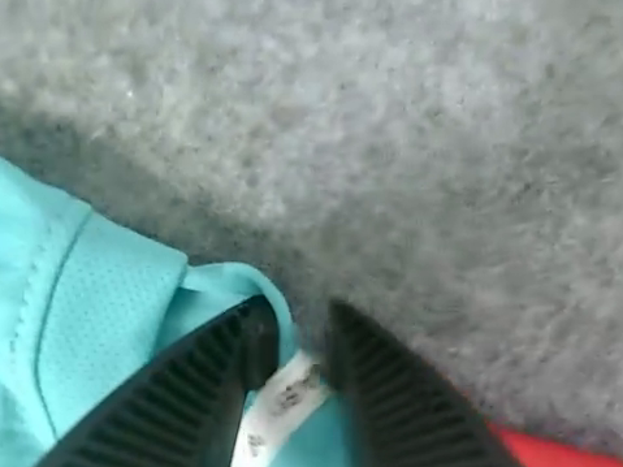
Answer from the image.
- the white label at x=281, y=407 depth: 0.128 meters.
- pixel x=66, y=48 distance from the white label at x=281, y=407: 0.086 meters.
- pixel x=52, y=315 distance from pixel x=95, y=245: 0.016 meters.
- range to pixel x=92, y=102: 0.119 meters.
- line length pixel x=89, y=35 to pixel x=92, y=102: 0.013 meters.
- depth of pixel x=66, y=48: 0.115 meters.
